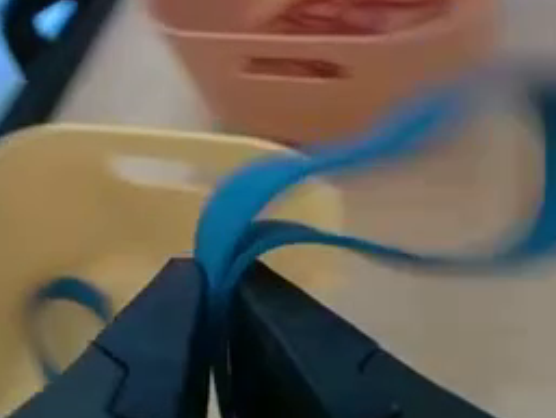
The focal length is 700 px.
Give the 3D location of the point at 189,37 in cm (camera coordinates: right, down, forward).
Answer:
(-3.7, -7.1, 28.5)

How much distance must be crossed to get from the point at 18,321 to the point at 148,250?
0.062m

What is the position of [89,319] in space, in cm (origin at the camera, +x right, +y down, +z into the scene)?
(-8.1, 4.7, 29.4)

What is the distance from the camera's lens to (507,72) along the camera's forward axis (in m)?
0.341

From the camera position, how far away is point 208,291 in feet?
0.321

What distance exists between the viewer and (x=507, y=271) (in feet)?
0.928

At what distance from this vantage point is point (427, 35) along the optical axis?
26.6 centimetres

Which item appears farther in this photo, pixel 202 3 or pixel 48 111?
pixel 48 111

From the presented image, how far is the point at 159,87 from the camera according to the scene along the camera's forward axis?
386mm

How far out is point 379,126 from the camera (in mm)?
308

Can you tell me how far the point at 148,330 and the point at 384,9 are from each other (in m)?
0.330

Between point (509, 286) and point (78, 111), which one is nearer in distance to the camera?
point (509, 286)

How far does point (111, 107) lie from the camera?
384 mm

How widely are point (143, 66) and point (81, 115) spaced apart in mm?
48

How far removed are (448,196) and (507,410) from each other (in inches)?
3.58

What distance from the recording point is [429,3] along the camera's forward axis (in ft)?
1.235

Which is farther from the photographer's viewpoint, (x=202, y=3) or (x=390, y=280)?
(x=202, y=3)
